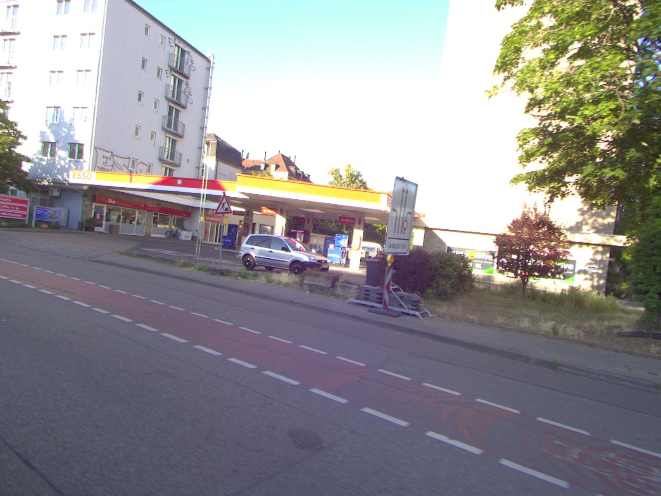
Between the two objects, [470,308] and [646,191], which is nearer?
[470,308]

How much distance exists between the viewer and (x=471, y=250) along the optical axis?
98.5 feet

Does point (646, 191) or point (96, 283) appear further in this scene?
point (646, 191)

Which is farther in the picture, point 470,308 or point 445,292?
point 445,292

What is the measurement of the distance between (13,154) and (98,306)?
2857cm

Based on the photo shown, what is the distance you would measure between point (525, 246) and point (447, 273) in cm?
440

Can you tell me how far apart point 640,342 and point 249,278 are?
1156 centimetres

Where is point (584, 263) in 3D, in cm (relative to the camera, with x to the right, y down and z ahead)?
(1740, 101, 2729)

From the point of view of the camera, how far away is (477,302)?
45.2 feet

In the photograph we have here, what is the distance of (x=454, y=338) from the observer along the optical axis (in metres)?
8.63

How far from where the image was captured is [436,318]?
1074 cm

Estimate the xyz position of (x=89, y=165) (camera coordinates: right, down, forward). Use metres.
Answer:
(-18.59, -6.12, 32.38)

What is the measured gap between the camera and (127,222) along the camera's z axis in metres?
35.9

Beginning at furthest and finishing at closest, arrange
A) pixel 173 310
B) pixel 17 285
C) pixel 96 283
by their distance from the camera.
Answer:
pixel 96 283 → pixel 17 285 → pixel 173 310

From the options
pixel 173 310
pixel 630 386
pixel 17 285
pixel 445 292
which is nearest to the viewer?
pixel 630 386

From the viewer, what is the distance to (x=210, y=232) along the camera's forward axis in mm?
44881

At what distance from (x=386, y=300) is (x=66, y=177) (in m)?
32.5

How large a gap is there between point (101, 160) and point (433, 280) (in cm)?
2985

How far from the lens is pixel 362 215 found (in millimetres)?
25302

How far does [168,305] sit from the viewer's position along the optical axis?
344 inches

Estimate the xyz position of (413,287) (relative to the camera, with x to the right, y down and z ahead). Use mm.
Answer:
(2587, 1185, 12517)

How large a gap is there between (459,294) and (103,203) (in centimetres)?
3003

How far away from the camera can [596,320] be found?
11985 mm
